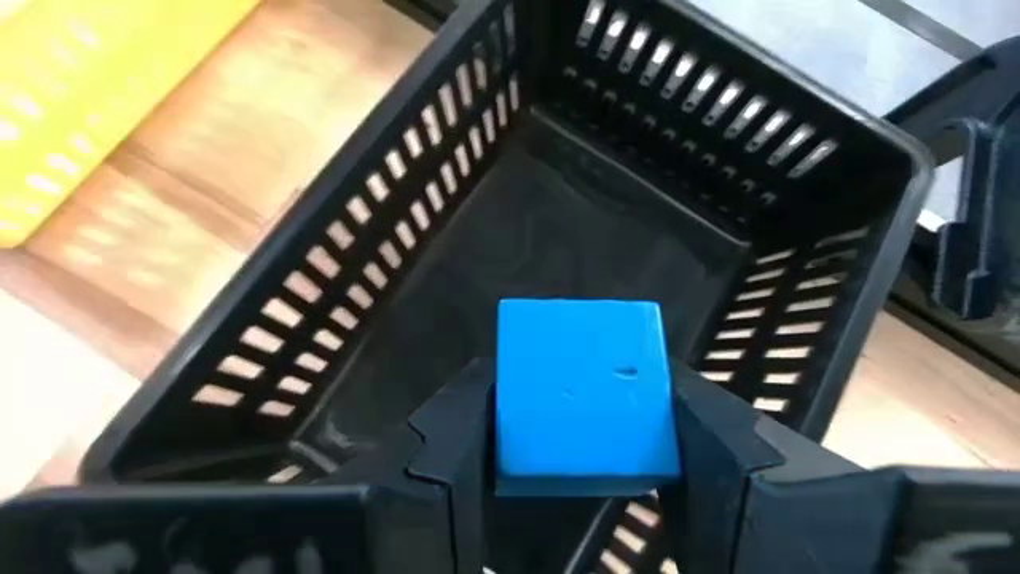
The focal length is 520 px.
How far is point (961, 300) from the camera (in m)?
0.145
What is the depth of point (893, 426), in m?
0.161
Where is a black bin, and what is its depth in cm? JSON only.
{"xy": [596, 153], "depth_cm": 16.7}
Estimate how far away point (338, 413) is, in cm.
14.3
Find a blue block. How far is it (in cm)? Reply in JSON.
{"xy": [585, 429], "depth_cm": 7.9}
